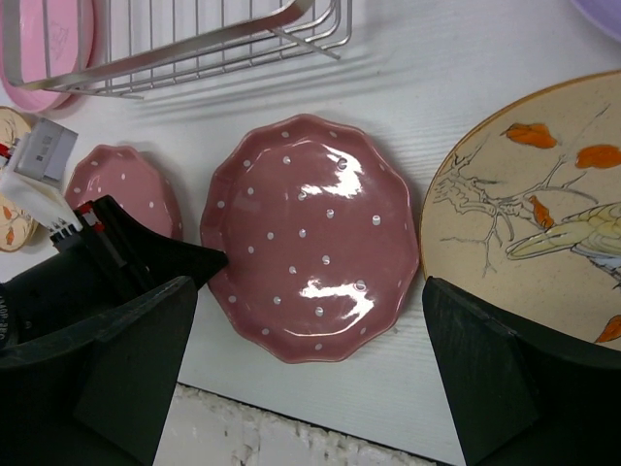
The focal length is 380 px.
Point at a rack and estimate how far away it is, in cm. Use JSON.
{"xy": [162, 36], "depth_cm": 39.1}
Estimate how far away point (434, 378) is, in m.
0.275
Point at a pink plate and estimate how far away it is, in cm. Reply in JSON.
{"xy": [307, 213], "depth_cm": 32.0}
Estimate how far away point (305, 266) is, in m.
0.321
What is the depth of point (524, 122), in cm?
22.7
